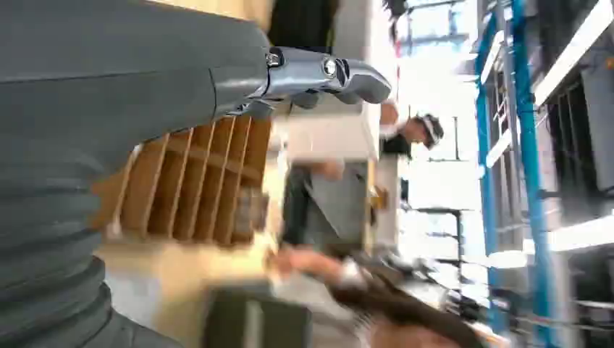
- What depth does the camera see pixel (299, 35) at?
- 75.5 cm.
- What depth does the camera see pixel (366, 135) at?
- 67.2 cm.
